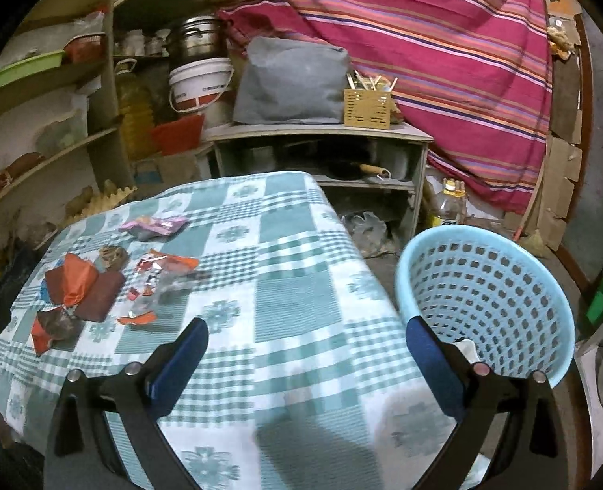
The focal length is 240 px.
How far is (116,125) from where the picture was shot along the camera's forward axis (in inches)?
24.63

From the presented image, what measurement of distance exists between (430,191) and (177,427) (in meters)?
1.250

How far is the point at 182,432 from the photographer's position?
12.7 cm

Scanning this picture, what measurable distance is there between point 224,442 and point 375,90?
901 mm

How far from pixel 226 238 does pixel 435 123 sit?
108.2 cm

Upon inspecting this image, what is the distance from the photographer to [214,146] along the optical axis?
2.620 feet

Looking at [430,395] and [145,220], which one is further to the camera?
[145,220]

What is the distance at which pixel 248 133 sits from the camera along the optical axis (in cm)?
74.2

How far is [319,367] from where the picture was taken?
0.176 meters

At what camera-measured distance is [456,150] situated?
3.156 ft

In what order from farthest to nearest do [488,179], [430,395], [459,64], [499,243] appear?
[488,179], [459,64], [499,243], [430,395]

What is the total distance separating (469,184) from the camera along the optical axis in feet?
3.504

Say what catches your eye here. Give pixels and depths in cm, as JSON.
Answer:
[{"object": "blue basket", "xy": [498, 287], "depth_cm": 28.2}]

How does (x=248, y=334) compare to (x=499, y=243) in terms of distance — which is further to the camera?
(x=499, y=243)

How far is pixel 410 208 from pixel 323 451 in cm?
87.6

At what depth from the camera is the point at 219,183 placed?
500 millimetres

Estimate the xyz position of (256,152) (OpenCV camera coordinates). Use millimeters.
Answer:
(-176, -363, 893)

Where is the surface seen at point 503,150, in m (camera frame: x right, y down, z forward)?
(1.078, -0.510, 0.886)
